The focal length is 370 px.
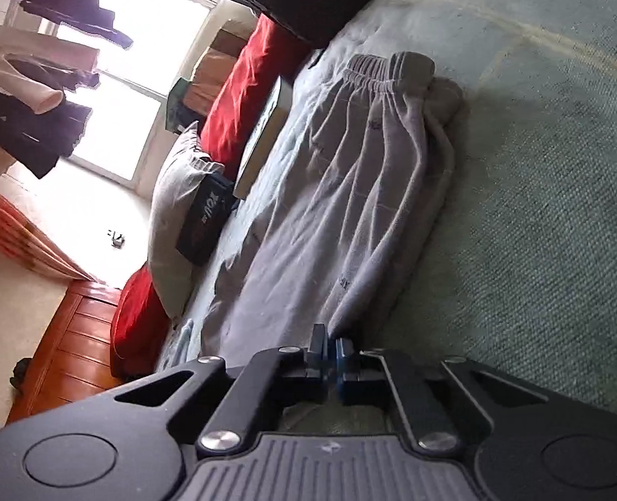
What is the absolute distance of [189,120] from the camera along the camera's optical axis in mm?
1919

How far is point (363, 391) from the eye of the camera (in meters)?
0.086

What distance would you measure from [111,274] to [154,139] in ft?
3.599

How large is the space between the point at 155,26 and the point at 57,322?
6.590 ft

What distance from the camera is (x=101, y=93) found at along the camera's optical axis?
2312mm

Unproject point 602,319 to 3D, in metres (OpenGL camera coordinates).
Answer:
(0.071, -0.017, -0.068)

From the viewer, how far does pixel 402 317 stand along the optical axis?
0.436 feet

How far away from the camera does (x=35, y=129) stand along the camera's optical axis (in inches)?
59.64

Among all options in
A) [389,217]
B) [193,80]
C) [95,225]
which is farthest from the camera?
[95,225]

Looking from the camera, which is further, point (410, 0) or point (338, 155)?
point (410, 0)

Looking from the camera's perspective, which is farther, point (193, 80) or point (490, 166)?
point (193, 80)

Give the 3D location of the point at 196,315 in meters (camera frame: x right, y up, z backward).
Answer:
(-0.195, -0.112, -0.617)

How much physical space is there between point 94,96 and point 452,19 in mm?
2896

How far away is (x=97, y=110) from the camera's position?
2.387 meters

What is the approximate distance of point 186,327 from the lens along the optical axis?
0.611 metres

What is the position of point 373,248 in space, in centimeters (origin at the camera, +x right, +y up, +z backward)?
(2.6, 0.1, -14.5)

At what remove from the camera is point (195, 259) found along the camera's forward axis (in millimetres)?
808

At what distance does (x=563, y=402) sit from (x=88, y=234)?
262.3 centimetres

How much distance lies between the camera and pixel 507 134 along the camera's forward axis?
0.115 metres

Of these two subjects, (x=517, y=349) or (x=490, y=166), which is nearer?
(x=517, y=349)

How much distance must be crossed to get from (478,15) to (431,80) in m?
0.068

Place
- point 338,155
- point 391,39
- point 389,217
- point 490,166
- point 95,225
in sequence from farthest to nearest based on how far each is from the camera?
point 95,225 > point 391,39 > point 338,155 > point 389,217 > point 490,166

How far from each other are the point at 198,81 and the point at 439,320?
78.16 inches
